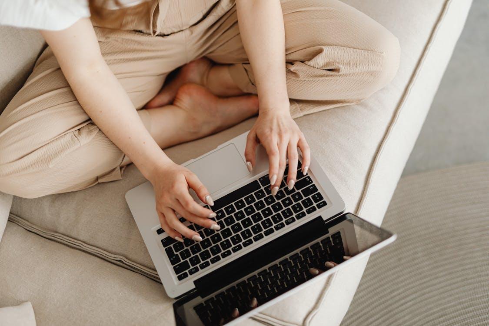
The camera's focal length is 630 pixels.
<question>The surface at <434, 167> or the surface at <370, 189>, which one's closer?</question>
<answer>The surface at <370, 189></answer>
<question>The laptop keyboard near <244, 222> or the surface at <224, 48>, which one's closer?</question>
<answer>The laptop keyboard near <244, 222></answer>
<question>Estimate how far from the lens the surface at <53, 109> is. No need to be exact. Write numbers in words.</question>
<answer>One thousand fifty-two millimetres</answer>
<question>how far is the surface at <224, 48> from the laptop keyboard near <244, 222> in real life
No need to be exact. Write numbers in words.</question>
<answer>Three hundred fifty-five millimetres</answer>
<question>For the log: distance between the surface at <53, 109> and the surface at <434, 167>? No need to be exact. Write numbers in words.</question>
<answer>Eight hundred seventy-five millimetres</answer>
